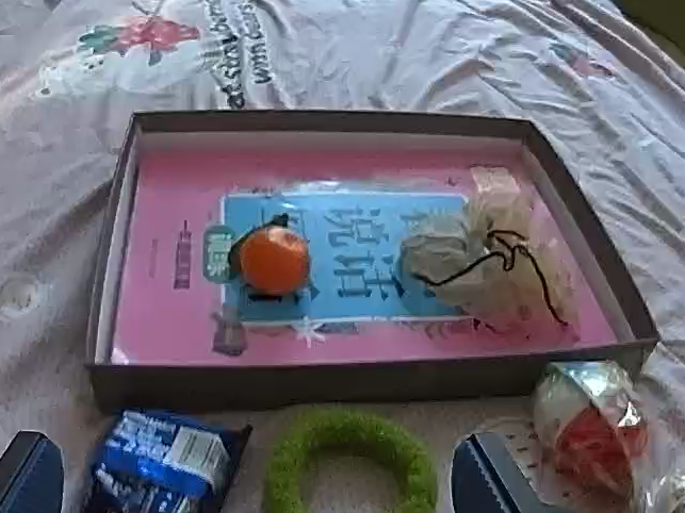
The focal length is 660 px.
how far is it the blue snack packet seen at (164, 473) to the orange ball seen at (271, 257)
13.8 cm.
